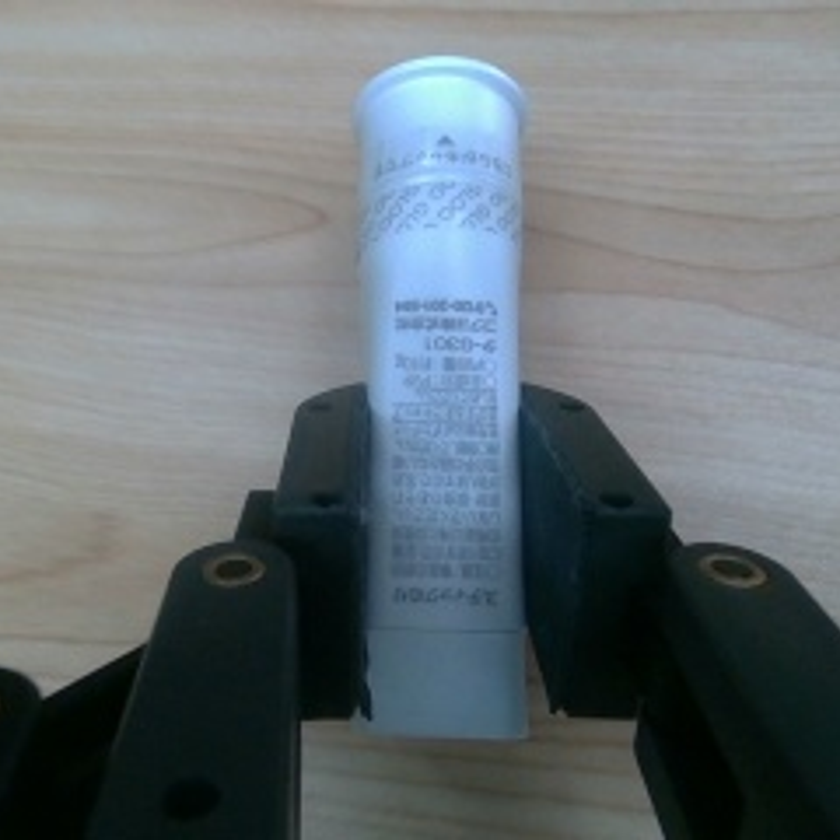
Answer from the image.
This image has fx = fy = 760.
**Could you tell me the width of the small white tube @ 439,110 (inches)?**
0.7 in.

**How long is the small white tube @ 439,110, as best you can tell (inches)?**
3.1 in.

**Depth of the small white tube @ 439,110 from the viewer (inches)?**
3.6 in.

